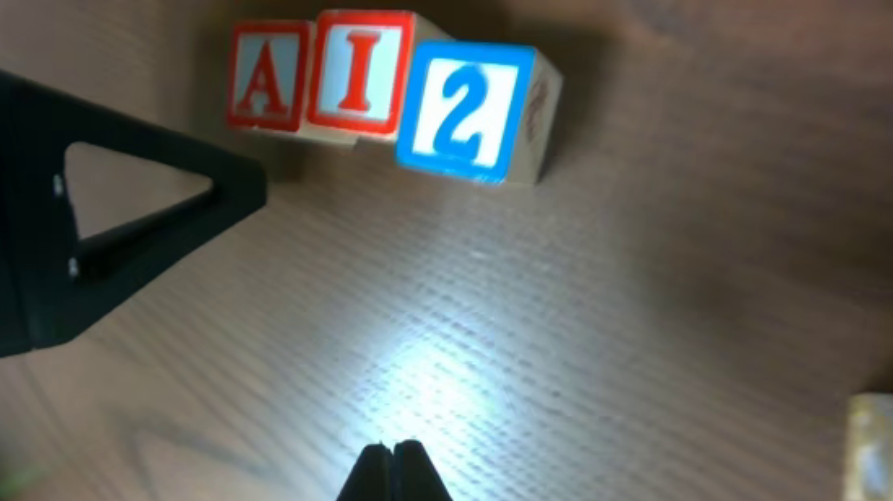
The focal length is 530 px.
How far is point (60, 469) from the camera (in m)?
0.297
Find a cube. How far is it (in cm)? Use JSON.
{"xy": [272, 46], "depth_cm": 14.7}
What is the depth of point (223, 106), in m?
0.200
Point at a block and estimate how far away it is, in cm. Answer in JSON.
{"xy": [482, 95], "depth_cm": 12.0}
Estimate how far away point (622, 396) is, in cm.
14.3
